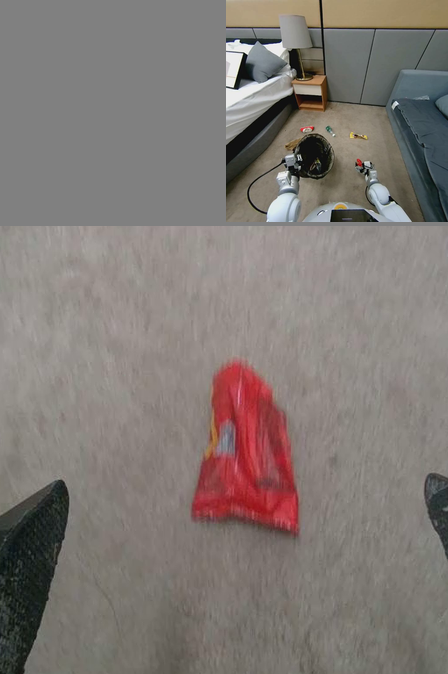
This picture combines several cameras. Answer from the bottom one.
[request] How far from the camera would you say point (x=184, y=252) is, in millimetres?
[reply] 286
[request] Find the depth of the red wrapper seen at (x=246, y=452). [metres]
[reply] 0.221
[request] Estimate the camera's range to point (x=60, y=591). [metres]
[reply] 0.197
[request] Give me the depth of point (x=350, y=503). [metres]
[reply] 0.227
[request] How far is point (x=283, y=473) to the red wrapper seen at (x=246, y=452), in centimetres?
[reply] 2.1
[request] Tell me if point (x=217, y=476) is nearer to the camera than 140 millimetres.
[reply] no
